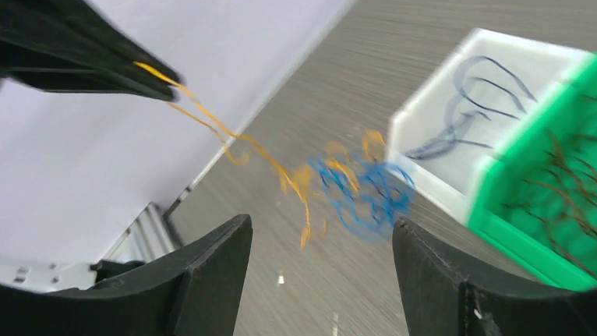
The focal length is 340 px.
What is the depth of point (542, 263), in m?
0.27
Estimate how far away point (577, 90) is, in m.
0.28
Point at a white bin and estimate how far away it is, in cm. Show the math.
Position in the image: (545, 64)
Edges: (415, 188), (530, 39)
Apparent span = sqrt((530 - 415)^2 + (188 - 39)^2) = 188 px
Physical span: about 18.4 cm
Distance = focal length * physical span / apparent span = 340 * 18.4 / 188 = 33.3 cm
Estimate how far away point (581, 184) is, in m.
0.31
